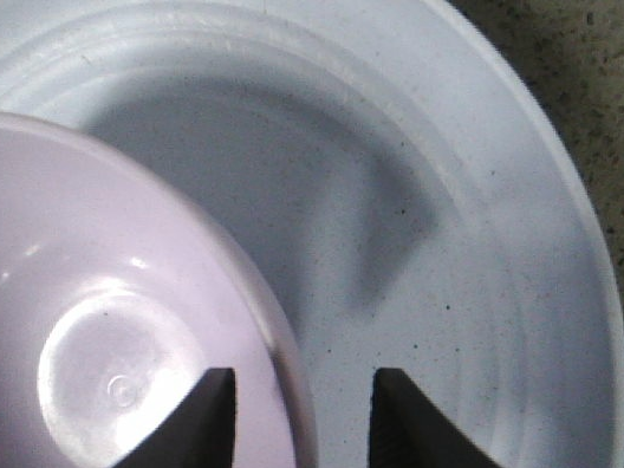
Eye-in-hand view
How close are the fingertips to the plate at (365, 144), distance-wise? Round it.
Around 6 cm.
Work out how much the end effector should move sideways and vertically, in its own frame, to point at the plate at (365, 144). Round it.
1 cm to the right / 5 cm up.
